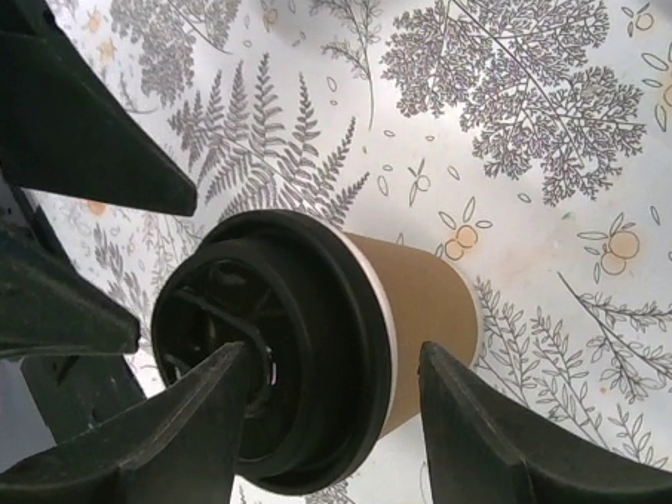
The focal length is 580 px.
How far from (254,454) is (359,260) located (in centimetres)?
6.4

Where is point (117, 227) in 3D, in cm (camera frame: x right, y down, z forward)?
(-15.1, -1.7, 40.5)

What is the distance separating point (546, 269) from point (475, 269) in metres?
0.03

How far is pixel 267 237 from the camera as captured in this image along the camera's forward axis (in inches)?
6.82

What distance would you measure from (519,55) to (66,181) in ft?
0.60

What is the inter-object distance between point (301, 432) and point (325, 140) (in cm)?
17.2

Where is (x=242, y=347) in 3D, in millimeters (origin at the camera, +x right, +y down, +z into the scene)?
(-22, 23, 139)

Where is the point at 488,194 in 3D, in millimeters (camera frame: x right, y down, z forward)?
(62, -23, 238)

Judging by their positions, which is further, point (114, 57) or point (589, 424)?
point (114, 57)

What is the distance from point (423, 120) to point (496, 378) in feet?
0.38

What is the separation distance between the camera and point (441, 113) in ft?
0.83

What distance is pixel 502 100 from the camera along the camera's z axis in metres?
0.23

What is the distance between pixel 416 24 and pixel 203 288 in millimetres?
157

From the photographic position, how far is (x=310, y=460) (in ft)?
0.53

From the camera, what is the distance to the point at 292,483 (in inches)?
6.47

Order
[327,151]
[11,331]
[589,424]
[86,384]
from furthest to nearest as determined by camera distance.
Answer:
[86,384], [327,151], [589,424], [11,331]

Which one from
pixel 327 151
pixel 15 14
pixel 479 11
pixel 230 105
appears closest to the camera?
pixel 15 14

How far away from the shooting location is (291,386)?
157 mm

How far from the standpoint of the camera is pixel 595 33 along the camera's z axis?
0.21 meters

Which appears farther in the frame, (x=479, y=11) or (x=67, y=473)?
(x=479, y=11)

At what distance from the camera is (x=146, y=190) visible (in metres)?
0.23

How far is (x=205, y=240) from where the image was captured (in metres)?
0.19

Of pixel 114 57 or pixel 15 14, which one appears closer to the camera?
pixel 15 14
